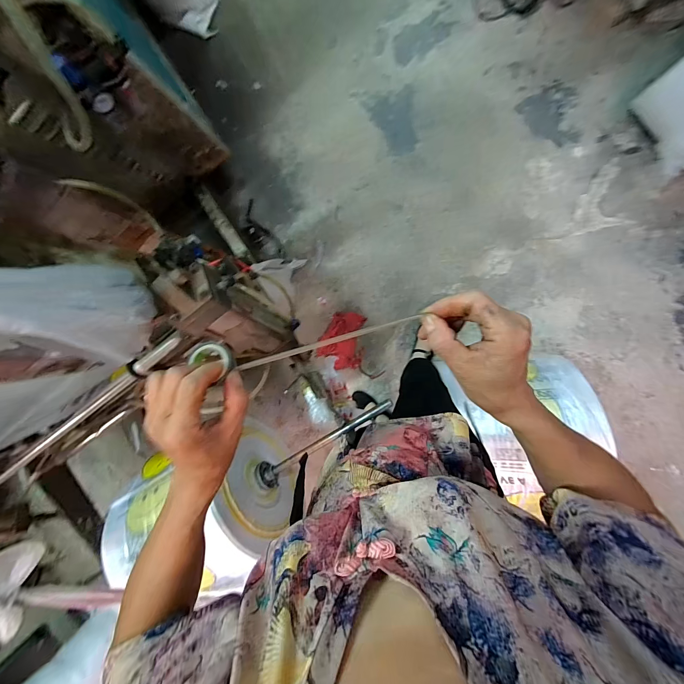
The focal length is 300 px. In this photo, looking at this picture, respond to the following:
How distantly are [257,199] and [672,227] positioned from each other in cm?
170.8

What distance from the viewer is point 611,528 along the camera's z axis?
0.749ft

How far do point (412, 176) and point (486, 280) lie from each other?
52.5 centimetres

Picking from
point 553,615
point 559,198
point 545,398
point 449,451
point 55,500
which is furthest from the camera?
point 559,198

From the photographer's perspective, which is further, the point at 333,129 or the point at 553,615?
the point at 333,129

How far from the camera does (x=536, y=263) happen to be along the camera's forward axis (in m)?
1.24

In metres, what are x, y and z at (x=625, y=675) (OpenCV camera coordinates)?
(0.157, 0.185, 0.168)

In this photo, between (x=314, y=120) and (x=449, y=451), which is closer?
(x=449, y=451)

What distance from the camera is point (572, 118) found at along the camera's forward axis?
1197 millimetres

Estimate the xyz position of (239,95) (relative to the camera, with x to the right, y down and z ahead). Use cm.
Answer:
(-44.6, -107.6, 132.3)

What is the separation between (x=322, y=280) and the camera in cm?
135.7

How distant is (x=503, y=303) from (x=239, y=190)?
1.26 metres

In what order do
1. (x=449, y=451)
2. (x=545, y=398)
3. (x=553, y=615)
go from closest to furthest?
(x=553, y=615) < (x=449, y=451) < (x=545, y=398)

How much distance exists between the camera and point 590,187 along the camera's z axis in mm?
1179

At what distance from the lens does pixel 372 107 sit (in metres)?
1.23

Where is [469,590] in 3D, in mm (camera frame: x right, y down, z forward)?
(90, 175, 214)

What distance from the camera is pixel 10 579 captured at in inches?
20.59

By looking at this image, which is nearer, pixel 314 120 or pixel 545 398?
pixel 545 398

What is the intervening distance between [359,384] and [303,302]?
455 millimetres

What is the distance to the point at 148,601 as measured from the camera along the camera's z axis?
29.9 centimetres

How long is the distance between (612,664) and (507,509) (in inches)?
4.67

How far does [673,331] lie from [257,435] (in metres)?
1.67

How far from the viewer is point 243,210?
1359 mm
